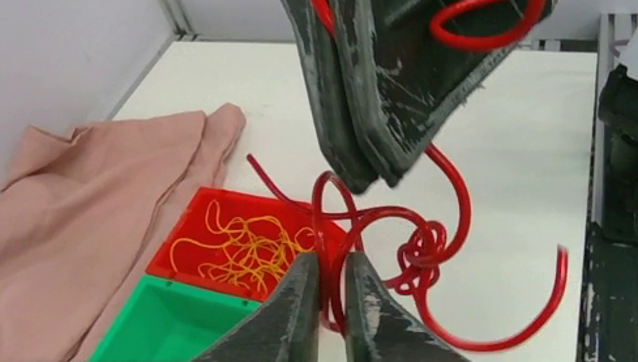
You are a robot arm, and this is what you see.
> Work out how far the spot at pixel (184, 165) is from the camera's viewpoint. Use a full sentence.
The camera is separated from the spot at pixel (184, 165) by 76.3cm.
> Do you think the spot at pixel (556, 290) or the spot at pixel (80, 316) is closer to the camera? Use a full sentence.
Between the spot at pixel (556, 290) and the spot at pixel (80, 316), the lens is nearest to the spot at pixel (556, 290).
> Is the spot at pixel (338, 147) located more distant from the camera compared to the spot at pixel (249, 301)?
No
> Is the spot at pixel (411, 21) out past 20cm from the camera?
No
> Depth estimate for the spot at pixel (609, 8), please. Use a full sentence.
Relative to the camera, the spot at pixel (609, 8) sits at a depth of 80.0cm.
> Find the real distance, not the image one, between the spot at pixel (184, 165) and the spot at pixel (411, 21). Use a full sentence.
A straight line from the spot at pixel (184, 165) to the spot at pixel (411, 21) would be 66.4cm long.
